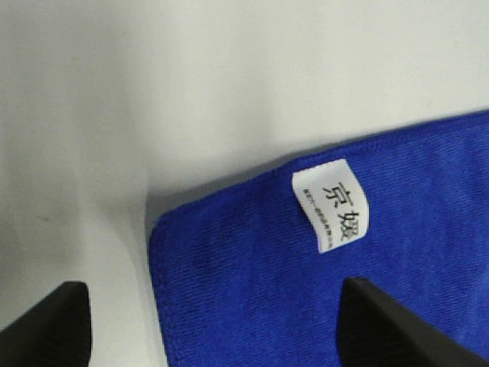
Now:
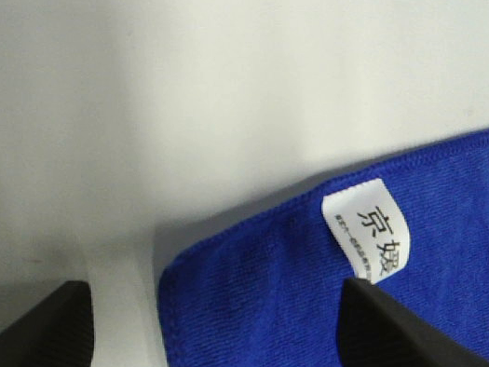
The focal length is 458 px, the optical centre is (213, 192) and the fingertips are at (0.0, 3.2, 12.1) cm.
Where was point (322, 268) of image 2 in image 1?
[292, 235]
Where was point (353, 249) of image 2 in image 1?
[317, 217]
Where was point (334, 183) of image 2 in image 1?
[302, 162]
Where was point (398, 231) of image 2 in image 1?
[358, 203]
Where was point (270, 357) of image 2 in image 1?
[247, 310]
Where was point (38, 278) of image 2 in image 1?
[48, 232]
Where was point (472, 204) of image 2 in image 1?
[431, 184]
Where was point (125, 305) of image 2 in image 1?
[120, 258]
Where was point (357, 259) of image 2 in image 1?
[320, 225]
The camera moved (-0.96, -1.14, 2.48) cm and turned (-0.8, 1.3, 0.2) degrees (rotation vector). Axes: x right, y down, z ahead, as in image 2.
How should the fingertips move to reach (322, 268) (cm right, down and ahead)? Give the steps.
Match in image 1: (292, 235)
Lens distortion: small
Corrected for the turn = (292, 235) rotated by (0.8, -1.3, -0.2) degrees = (281, 228)
Disparity in x = 281 - 322 = -41 px
Pixels from centre = 281 - 213 = 68 px
Depth = (focal length * move right - pixels from centre * move ahead) / disparity = (458 * (-0.96) - 68 * 2.48) / (-41) = (-439.68 - 168.64) / (-41) = -608.32 / (-41) = 14.8 cm
Right of the camera = (x - centre x) * depth / focal length = (322 - 213) * 14.8 / 458 = 3.5 cm
Down from the camera = (y - centre y) * depth / focal length = (268 - 192) * 14.8 / 458 = 2.5 cm
From the fingertips = (right, down, depth) - fingertips = (3.5, 2.5, 14.8) - (0.0, 3.2, 12.1) = (3.5, -0.7, 2.7) cm
Between the fingers? no
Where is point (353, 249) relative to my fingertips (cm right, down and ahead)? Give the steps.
Match in image 1: (317, 217)
Lens distortion: small
Corrected for the turn = (317, 217) rotated by (0.8, -1.3, -0.2) degrees = (306, 210)
Disparity in x = 306 - 353 = -47 px
Pixels from centre = 306 - 213 = 93 px
Depth = (focal length * move right - pixels from centre * move ahead) / disparity = (458 * (-0.96) - 93 * 2.48) / (-47) = (-439.68 - 230.64) / (-47) = -670.32 / (-47) = 14.3 cm
Right of the camera = (x - centre x) * depth / focal length = (353 - 213) * 14.3 / 458 = 4.4 cm
Down from the camera = (y - centre y) * depth / focal length = (249 - 192) * 14.3 / 458 = 1.8 cm
From the fingertips = (right, down, depth) - fingertips = (4.4, 1.8, 14.3) - (0.0, 3.2, 12.1) = (4.4, -1.4, 2.2) cm
Between the fingers? no
